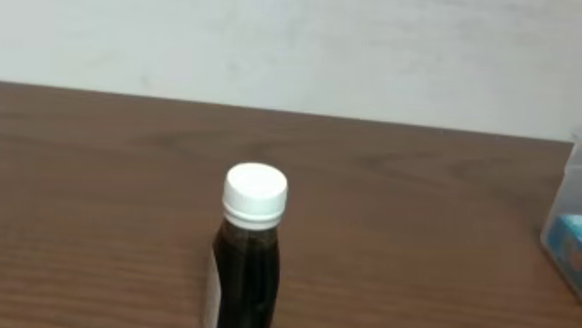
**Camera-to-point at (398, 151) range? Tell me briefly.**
About 58.6 cm from the camera.

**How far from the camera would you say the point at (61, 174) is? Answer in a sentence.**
That's 45.2 cm.

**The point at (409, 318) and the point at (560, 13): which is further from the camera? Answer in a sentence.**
The point at (560, 13) is the farther one.

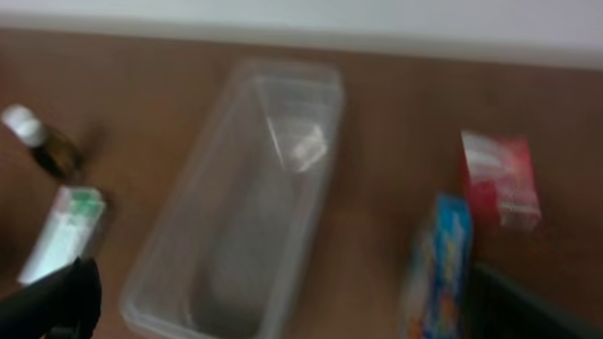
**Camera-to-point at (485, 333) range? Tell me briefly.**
About 8.8 cm from the camera.

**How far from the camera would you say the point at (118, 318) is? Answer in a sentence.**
That's 39.0 cm.

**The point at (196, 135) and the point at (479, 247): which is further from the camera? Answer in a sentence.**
The point at (196, 135) is the farther one.

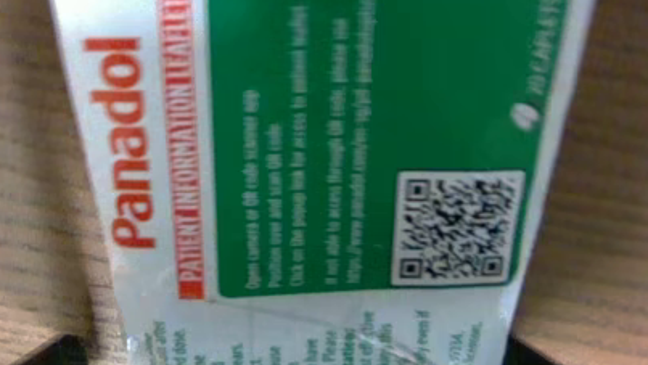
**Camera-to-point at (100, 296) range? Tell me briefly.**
About 9.1 cm from the camera.

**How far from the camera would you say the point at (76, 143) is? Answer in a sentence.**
That's 8.1 cm.

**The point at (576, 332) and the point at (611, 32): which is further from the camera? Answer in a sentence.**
The point at (576, 332) is the farther one.

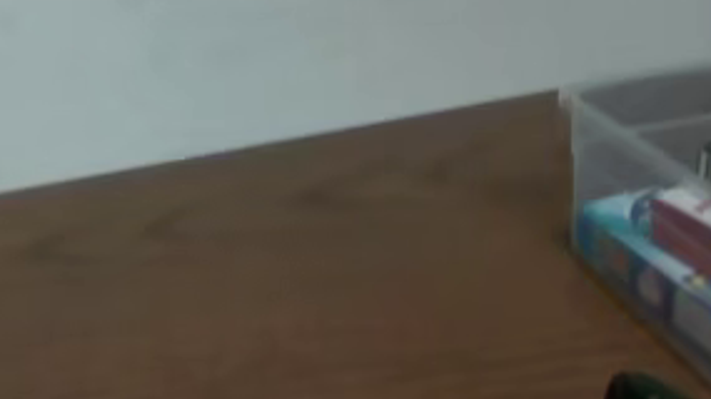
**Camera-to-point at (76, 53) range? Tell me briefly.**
About 57.8 cm from the camera.

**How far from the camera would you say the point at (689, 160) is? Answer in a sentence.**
That's 51.3 cm.

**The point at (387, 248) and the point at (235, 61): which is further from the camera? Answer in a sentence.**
The point at (235, 61) is the farther one.

